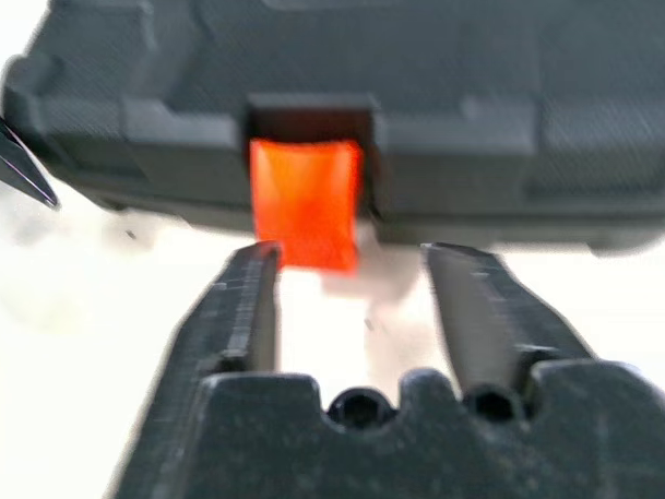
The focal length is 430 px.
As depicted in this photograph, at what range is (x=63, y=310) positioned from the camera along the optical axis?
170 mm

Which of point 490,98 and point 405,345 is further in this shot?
point 405,345

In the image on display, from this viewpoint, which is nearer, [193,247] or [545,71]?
[545,71]

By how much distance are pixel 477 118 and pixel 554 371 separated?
68 mm

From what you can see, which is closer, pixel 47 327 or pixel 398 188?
pixel 398 188

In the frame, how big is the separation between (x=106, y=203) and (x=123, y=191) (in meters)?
0.029

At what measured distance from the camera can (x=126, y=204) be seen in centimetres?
17.7

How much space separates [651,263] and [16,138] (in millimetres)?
213

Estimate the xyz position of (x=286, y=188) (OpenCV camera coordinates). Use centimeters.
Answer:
(-1.2, -1.6, 11.5)

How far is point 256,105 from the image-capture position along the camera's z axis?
0.120 m

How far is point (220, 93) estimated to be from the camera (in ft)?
0.406

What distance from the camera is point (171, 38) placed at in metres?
0.139

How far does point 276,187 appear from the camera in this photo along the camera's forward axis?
115 millimetres

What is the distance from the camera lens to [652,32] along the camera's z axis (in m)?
0.113

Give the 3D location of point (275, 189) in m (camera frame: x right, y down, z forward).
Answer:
(-0.015, -0.016, 0.115)

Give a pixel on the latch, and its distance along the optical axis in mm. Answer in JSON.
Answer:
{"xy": [306, 218], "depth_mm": 115}

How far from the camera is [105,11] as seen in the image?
5.99 inches

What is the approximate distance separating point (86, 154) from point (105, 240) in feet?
0.164
